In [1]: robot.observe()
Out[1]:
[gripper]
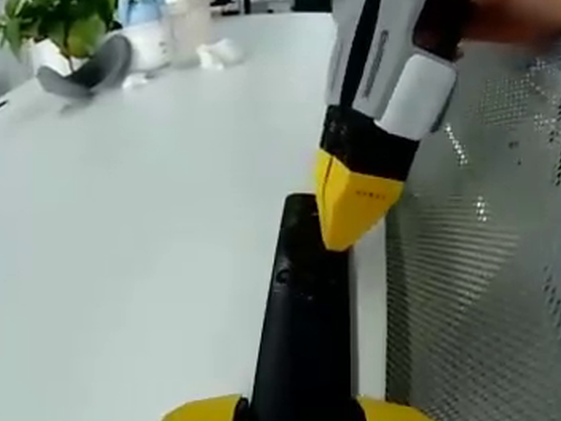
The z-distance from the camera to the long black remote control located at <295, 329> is 13.5 cm.
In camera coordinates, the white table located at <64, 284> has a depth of 17.4 cm.
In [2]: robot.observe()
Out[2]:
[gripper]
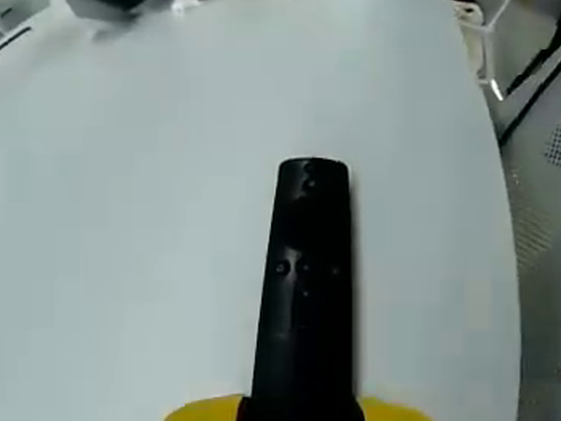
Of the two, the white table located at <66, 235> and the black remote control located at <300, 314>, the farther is the white table.
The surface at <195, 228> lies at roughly 17.4 cm from the camera.
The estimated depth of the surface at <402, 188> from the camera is 18.1 cm.
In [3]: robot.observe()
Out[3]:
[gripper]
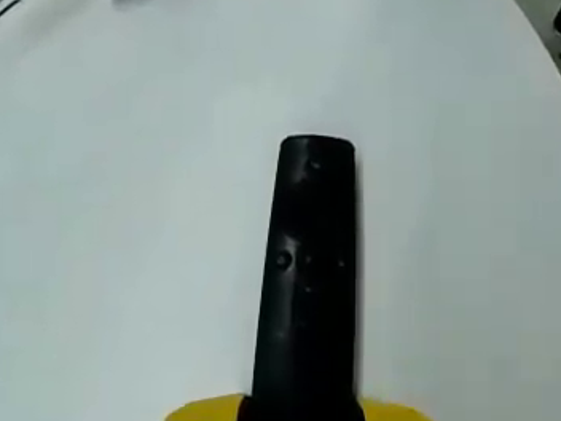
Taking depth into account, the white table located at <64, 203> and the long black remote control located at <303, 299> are 15.4 cm apart.
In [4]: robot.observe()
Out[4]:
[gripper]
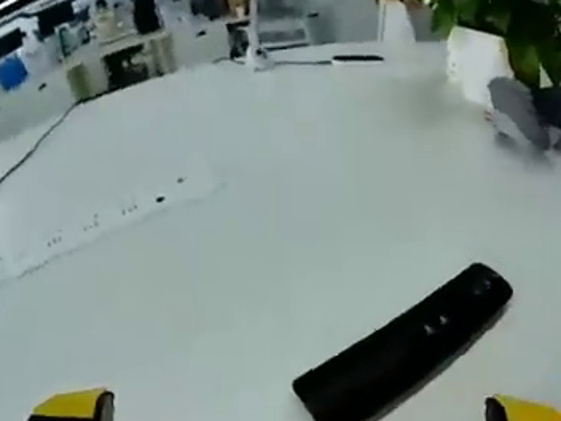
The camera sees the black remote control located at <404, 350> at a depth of 16.0 cm.
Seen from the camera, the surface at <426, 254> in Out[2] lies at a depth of 15.5 cm.
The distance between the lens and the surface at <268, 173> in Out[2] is 19.4 cm.
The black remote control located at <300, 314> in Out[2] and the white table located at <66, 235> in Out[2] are 15.5 cm apart.
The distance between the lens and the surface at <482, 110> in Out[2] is 22.5 cm.
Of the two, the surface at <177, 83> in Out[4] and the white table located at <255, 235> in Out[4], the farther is the surface at <177, 83> in Out[4].
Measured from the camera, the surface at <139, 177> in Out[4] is 35.5 cm away.
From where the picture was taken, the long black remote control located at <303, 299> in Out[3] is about 11.6 cm away.
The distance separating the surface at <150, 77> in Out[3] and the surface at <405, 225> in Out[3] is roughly 20.0 cm.
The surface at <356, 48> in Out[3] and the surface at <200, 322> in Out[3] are 20.8 cm apart.
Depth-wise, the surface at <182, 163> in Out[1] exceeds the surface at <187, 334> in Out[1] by 12.3 cm.
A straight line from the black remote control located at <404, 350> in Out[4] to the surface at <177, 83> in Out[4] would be 69.5 cm long.
